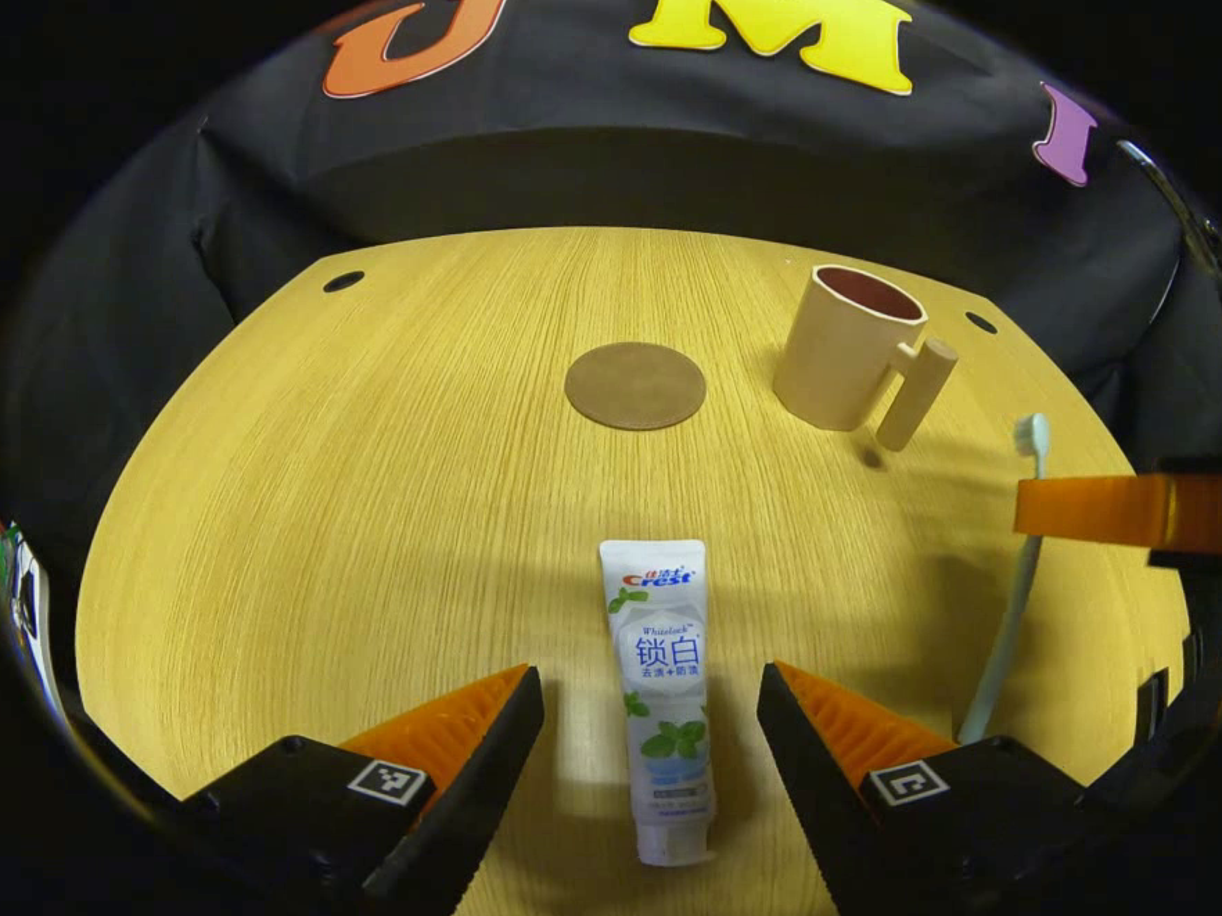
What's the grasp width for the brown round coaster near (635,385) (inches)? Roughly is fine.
3
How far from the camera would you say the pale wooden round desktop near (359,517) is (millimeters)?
176
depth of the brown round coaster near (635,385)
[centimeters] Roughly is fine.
25
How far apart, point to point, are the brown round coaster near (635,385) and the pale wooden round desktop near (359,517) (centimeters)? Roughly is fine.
17
